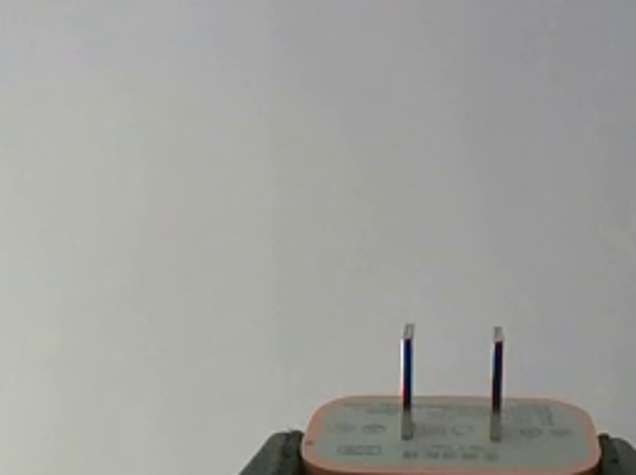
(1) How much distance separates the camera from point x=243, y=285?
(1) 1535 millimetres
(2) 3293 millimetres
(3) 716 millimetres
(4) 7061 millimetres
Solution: (3)
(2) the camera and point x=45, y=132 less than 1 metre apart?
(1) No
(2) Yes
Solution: (2)
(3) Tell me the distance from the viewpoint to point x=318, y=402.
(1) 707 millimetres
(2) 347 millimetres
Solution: (1)
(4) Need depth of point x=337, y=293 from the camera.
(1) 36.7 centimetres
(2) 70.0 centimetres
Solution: (2)
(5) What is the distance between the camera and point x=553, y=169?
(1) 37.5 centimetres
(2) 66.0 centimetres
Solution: (2)
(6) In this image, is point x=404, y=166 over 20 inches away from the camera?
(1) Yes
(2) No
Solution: (1)
